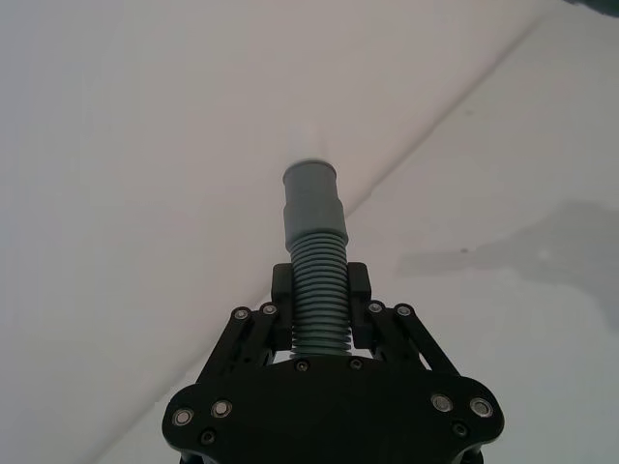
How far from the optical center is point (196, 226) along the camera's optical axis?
383mm

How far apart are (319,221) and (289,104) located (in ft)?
0.994

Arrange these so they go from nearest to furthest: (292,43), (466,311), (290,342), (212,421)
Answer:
(212,421)
(290,342)
(466,311)
(292,43)

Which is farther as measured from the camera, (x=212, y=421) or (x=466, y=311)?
(x=466, y=311)

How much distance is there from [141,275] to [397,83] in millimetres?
405

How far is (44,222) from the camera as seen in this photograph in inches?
11.68

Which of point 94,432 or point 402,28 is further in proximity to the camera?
point 402,28

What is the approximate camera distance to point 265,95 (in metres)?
0.408

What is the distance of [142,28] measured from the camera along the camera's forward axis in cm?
31.5

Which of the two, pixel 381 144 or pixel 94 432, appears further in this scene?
pixel 381 144

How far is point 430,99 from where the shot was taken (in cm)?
56.4

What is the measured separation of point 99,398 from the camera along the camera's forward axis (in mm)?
351

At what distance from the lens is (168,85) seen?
1.117 feet

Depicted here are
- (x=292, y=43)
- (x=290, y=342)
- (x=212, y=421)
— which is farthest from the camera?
(x=292, y=43)

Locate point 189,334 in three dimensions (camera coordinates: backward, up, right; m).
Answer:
(-0.402, -0.108, -0.127)

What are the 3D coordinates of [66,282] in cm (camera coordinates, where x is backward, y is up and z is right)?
(-31.4, -4.1, -20.2)

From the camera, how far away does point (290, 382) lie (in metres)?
0.110

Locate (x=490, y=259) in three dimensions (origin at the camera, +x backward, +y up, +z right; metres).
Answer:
(-0.335, -0.023, 0.161)

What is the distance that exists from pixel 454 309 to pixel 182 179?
0.887ft

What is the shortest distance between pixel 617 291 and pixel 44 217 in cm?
44.0

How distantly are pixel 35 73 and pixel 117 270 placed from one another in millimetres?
165

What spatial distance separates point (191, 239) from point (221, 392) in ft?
0.960

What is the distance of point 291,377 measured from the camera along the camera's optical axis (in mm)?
112
